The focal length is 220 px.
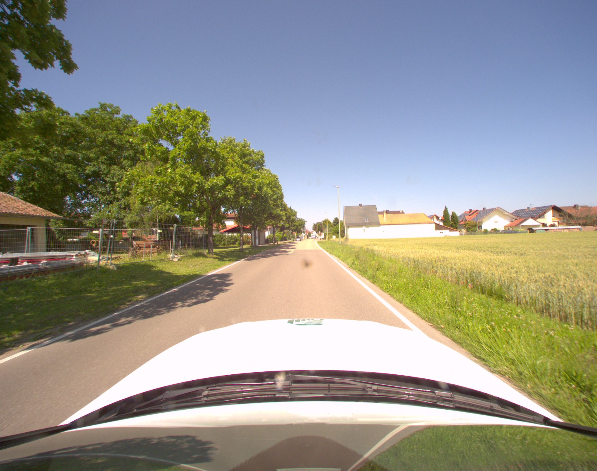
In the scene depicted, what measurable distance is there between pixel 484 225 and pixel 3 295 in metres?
96.3

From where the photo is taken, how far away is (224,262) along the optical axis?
1418 cm

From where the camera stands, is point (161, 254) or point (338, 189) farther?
point (338, 189)

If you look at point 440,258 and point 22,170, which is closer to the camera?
point 440,258

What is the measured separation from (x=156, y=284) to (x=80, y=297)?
2.07 m

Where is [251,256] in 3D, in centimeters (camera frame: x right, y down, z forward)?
(-433, 183, 1896)

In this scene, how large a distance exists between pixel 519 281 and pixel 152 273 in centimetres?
1156

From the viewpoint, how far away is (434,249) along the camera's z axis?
523 inches

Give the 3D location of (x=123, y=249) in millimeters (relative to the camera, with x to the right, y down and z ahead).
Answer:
(-29949, 2524, 37284)

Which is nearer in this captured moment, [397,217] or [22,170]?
[22,170]

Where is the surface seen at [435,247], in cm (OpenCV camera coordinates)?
(892, 89, 1499)

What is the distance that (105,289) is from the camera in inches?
263

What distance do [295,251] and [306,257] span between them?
6.41 meters

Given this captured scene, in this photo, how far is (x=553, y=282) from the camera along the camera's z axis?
4.48 meters

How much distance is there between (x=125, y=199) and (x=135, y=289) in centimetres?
2182

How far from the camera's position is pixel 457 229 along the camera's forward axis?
70.9 metres

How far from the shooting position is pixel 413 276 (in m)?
6.07

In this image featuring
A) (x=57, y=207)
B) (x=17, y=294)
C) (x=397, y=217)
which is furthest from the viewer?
(x=397, y=217)

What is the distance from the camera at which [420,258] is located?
933cm

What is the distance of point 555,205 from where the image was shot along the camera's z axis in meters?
72.7

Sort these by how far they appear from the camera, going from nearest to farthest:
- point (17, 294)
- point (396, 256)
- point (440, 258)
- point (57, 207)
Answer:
point (17, 294), point (440, 258), point (396, 256), point (57, 207)

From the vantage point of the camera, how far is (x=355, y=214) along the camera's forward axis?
212ft

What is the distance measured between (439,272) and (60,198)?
33.1 metres
